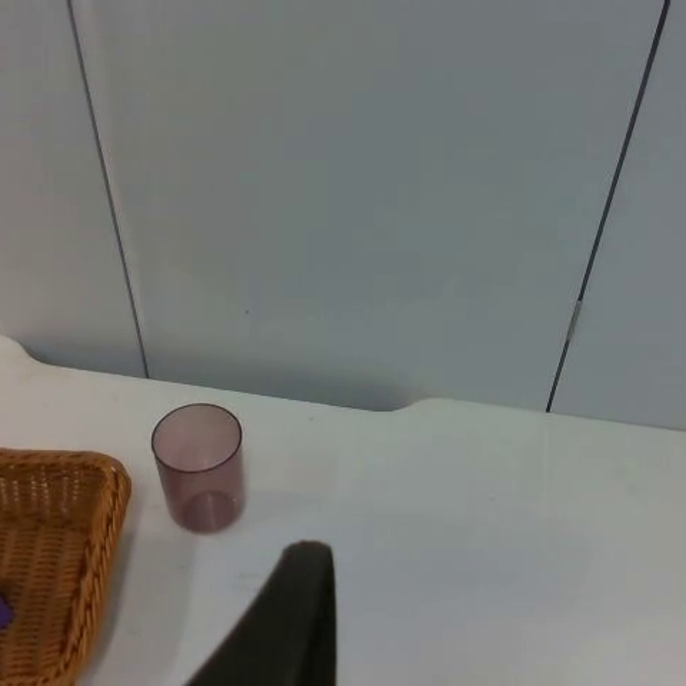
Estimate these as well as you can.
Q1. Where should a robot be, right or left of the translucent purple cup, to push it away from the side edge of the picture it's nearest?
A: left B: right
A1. A

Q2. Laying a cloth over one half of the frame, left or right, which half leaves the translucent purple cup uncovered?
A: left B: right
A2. B

